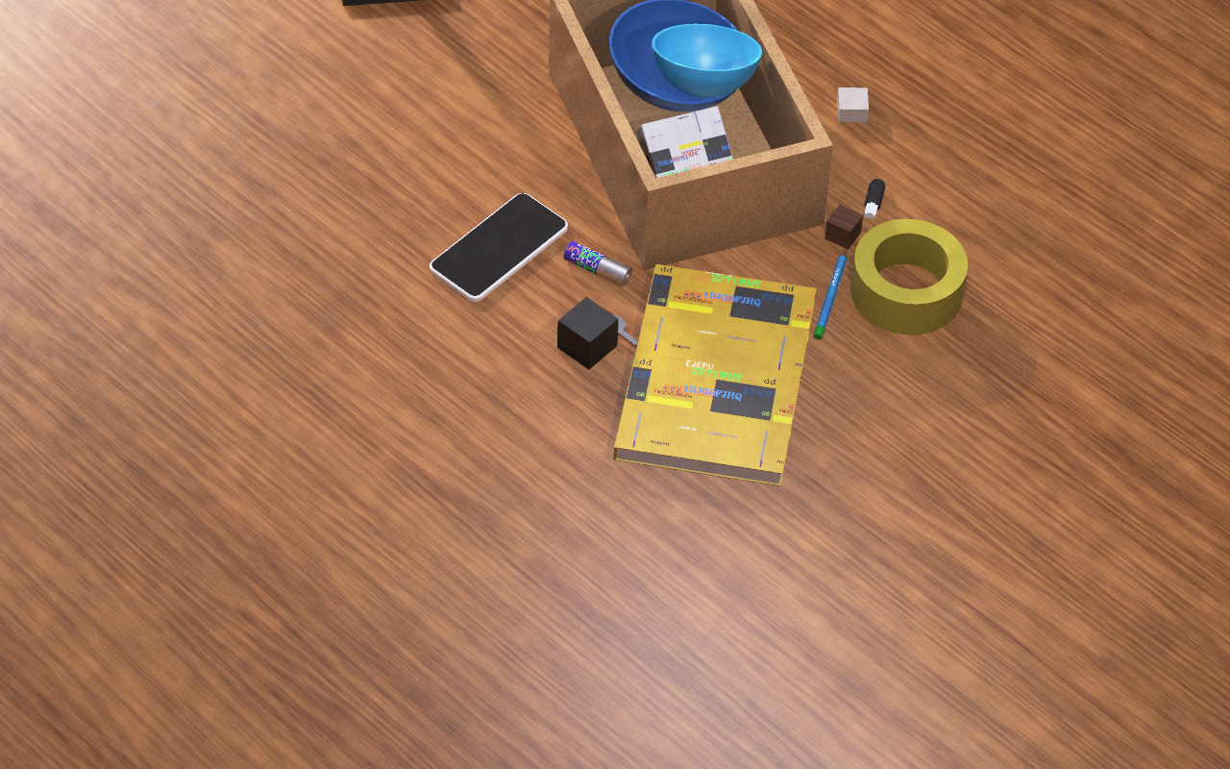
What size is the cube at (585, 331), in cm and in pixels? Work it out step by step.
Physical size ≈ 6.1 cm
Edge pixels: (563, 316), (612, 350)
Size in pixels = √((612 − 563)² + (350 − 316)²) = 60 px
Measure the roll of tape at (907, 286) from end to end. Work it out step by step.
Physical size ≈ 12.5 cm
Edge pixels: (901, 334), (916, 219)
Size in pixels = √((916 − 901)² + (334 − 219)²) = 116 px
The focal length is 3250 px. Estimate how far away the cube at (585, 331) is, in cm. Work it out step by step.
Distance from the camera = focal length × physical size / size in pixels = 3250 × 6.1 / 60 = 330.4 cm
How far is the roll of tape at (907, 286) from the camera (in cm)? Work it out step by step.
Distance from the camera = focal length × physical size / size in pixels = 3250 × 12.5 / 116 = 350.2 cm
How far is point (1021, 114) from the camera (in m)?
3.499
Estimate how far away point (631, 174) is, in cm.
329.4
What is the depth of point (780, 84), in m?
3.365
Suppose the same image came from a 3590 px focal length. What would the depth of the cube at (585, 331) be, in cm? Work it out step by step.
Distance from the camera = focal length × physical size / size in pixels = 3590 × 6.1 / 60 = 365.0 cm
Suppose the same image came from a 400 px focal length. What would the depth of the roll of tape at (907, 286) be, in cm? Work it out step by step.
Distance from the camera = focal length × physical size / size in pixels = 400 × 12.5 / 116 = 43.1 cm
